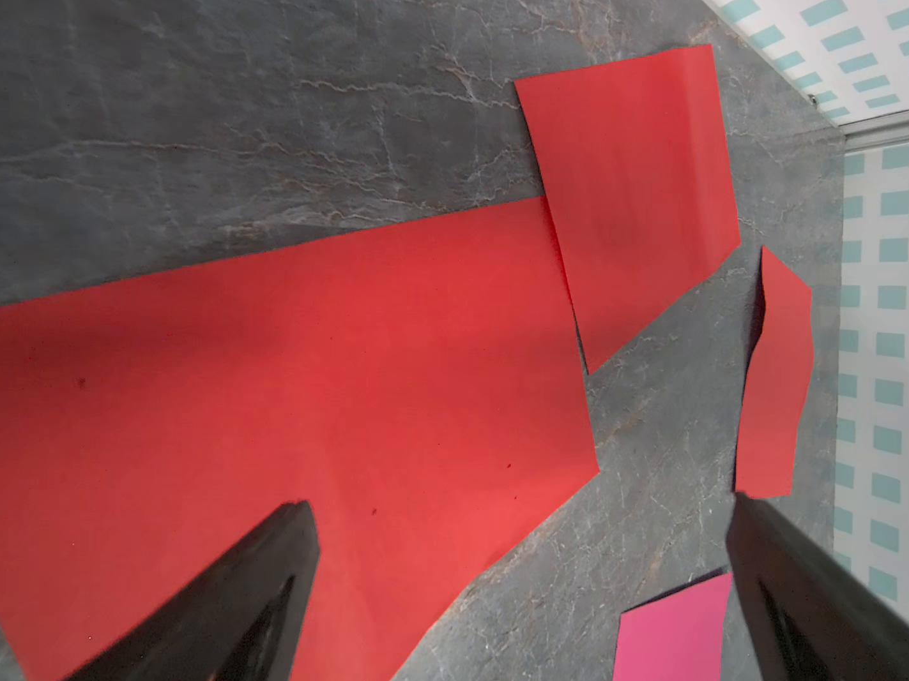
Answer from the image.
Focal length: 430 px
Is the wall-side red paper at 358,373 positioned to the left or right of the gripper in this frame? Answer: left
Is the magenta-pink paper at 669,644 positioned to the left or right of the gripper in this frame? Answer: right
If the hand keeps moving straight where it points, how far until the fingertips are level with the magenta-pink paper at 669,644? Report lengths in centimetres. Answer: 9.7
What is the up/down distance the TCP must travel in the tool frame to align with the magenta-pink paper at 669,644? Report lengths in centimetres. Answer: down: 24.9
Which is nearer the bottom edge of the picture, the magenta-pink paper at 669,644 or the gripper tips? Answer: the magenta-pink paper at 669,644
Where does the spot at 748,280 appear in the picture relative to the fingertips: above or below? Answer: above
